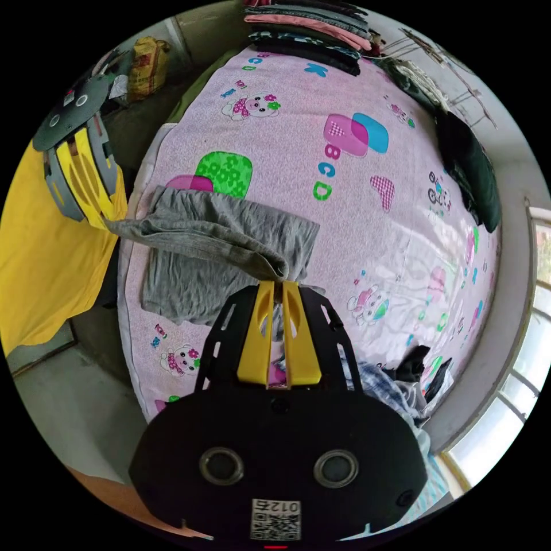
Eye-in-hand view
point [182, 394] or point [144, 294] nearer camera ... point [144, 294]
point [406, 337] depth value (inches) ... 17.2
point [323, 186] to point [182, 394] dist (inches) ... 28.5
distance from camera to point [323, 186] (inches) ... 12.2
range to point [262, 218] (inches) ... 12.2
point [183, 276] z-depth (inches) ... 12.6
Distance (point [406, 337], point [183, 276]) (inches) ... 27.8
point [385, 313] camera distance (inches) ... 15.7
